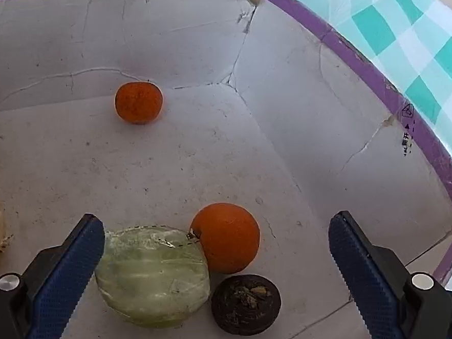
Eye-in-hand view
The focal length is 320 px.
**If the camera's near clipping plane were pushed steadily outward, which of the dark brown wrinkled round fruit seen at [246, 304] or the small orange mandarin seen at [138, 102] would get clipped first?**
the dark brown wrinkled round fruit

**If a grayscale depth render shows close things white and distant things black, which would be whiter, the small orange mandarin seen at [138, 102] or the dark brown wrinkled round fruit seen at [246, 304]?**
the dark brown wrinkled round fruit

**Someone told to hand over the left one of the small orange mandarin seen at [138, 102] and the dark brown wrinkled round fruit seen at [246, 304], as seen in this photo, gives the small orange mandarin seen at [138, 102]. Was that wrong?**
no

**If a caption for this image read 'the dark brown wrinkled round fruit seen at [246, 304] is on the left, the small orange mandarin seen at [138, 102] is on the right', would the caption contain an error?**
yes

